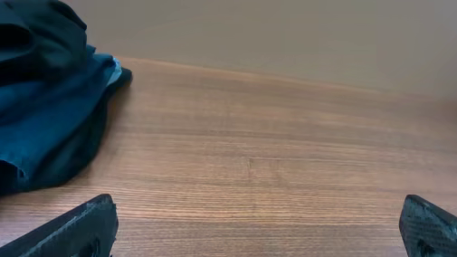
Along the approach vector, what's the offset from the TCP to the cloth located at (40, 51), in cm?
~20.8cm

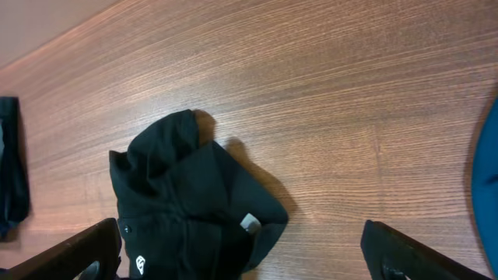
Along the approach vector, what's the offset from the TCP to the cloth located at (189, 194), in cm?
~19.3cm

